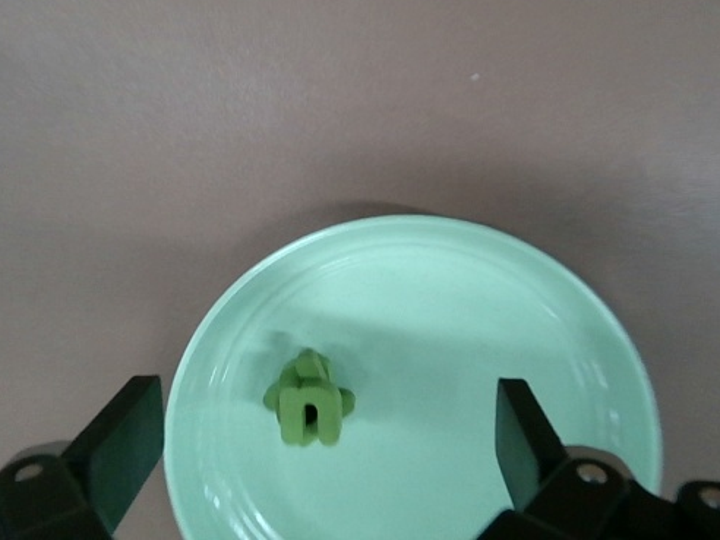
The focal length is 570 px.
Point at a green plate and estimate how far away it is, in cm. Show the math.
Position in the image: (423, 306)
Opposite edges: (176, 377), (646, 377)
Span in the image = 646 − 176 = 470 px
Actual span ≈ 18.6 cm
Depth = focal length × actual span ÷ span in the image = 570 × 18.6 ÷ 470 = 22.6 cm
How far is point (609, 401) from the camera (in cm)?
23.6
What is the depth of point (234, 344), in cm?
24.2
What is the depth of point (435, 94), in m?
0.241
